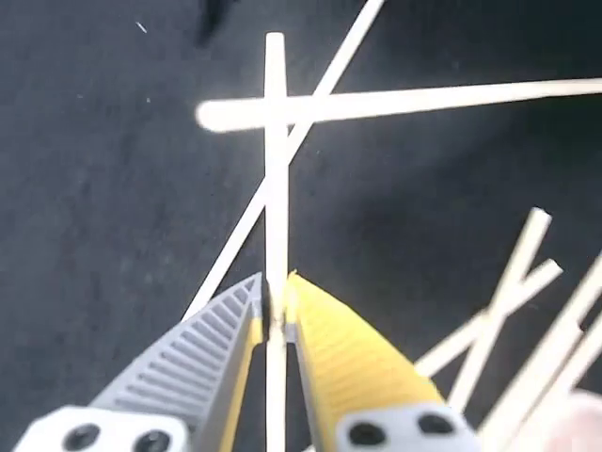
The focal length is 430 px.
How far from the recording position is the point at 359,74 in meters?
0.181

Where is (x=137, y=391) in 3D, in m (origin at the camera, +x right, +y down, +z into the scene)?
(-0.030, 0.034, 0.085)

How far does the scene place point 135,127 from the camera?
185 millimetres

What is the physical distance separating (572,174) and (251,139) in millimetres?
142

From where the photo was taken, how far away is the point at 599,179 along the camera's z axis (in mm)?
189

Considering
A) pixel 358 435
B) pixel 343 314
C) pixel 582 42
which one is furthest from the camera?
pixel 582 42

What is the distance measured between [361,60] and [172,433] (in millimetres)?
158

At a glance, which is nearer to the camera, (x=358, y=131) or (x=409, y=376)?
(x=409, y=376)

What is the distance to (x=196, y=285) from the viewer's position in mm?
197

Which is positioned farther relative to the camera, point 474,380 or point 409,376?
point 474,380

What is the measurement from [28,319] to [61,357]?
0.076ft

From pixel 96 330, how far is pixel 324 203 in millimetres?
121

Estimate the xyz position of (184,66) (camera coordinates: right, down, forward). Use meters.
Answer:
(-0.045, -0.065, 0.180)

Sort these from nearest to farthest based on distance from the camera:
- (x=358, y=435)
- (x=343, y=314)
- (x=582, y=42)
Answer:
(x=358, y=435), (x=343, y=314), (x=582, y=42)

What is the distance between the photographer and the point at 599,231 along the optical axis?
193 mm

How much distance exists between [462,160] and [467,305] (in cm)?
6.7

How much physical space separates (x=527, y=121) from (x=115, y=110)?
17.7cm

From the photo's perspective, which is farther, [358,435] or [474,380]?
[474,380]

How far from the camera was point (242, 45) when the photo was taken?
179mm

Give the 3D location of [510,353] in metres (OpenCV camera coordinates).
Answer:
(0.104, 0.063, 0.203)

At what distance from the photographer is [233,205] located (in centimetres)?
19.1

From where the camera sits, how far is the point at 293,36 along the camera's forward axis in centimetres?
17.8

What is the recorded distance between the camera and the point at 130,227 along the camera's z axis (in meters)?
0.192
